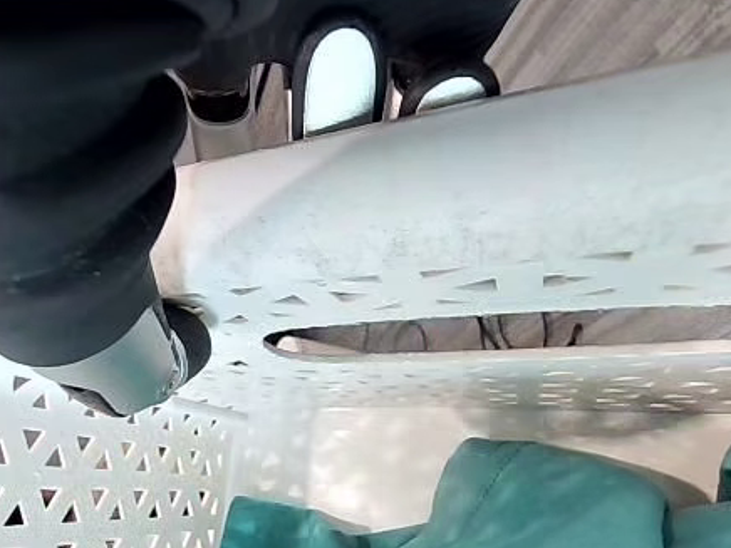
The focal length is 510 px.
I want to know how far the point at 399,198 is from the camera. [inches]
Approximately 2.6 in.
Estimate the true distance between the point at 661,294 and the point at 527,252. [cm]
2.1 cm
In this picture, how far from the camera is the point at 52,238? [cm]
It's 4.4 cm away.
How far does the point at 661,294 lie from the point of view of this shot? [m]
0.073 m from the camera.
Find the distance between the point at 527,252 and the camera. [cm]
I'd say 6.7 cm.
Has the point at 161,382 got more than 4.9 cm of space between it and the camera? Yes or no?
Yes.
